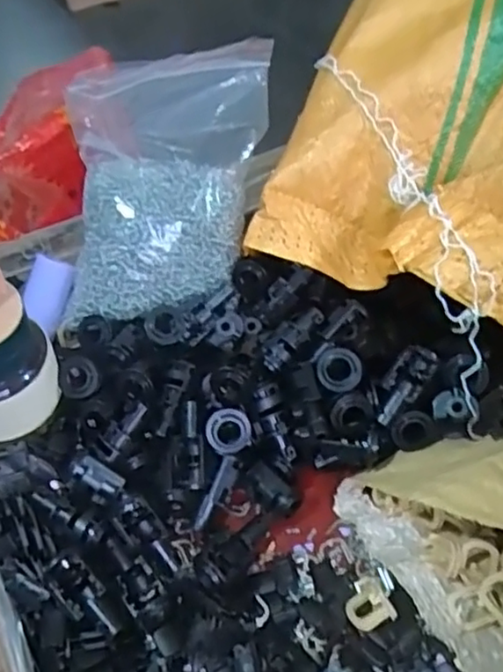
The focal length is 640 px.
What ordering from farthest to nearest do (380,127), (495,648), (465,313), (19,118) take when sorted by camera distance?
(19,118) → (380,127) → (465,313) → (495,648)

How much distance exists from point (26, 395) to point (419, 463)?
0.245 metres

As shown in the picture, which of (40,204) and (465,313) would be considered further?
(40,204)

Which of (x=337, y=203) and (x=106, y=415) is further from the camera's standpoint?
(x=337, y=203)

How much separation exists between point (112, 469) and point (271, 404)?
10.6cm

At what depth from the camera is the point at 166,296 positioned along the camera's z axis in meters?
0.449

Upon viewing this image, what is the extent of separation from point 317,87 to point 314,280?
5.41 inches

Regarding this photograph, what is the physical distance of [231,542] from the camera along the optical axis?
1.265 ft

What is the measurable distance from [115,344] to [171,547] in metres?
0.139

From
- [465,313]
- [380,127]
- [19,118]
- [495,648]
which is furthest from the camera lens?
[19,118]

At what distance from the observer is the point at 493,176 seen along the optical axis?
40.8 centimetres

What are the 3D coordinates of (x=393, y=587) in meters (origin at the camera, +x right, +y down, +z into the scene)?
(0.082, 0.146, 0.380)

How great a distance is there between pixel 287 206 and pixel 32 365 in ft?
0.670

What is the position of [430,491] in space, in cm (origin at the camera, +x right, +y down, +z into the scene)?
(9.6, 8.4, 35.4)

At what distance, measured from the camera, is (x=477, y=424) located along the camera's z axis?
0.400 meters

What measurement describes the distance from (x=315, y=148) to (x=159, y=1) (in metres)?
2.432

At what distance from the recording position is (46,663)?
33.7 cm

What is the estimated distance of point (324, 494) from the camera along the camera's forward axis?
42.1cm

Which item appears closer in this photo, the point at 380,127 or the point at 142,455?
the point at 142,455

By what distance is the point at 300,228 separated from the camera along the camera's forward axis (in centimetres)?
44.6

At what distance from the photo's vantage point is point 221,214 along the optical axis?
45.5 cm

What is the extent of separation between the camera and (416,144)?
451mm

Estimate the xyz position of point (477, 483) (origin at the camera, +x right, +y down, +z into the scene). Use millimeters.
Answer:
(119, 78, 349)
